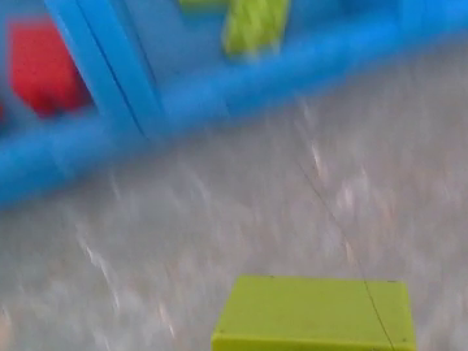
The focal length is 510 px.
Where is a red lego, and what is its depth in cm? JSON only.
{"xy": [47, 82], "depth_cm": 26.3}
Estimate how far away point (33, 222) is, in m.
0.281
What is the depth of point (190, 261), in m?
0.285
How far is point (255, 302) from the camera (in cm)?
9.1
